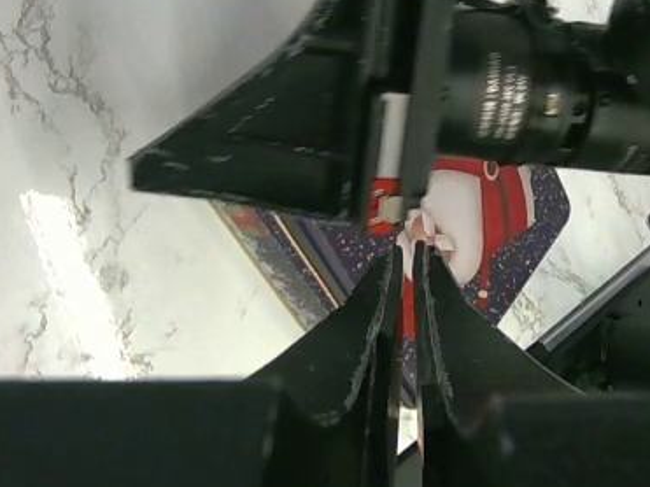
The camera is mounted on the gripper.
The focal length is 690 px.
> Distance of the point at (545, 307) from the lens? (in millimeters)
The camera is 503 mm from the point at (545, 307).
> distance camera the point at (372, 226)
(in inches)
The camera is 9.1 in from the point at (372, 226).
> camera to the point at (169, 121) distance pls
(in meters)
The point at (169, 121) sits about 0.326 m away.
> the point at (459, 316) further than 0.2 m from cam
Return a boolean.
false
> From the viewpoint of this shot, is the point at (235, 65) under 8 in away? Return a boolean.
false
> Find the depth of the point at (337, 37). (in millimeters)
Roughly 223 mm.
